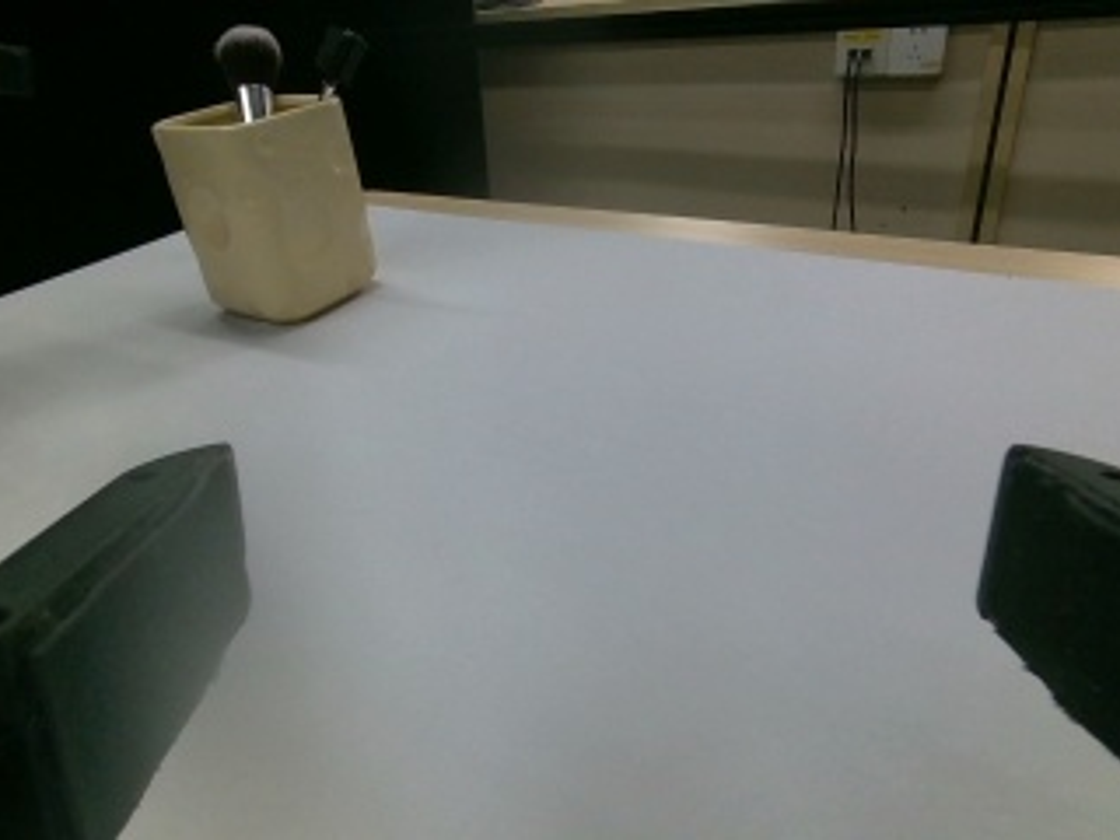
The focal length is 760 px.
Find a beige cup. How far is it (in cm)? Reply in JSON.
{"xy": [267, 183], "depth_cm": 38.5}
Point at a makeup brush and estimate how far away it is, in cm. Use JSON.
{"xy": [246, 50], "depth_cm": 39.9}
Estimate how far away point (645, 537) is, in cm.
24.3
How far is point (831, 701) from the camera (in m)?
0.184
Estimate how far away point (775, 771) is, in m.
0.171
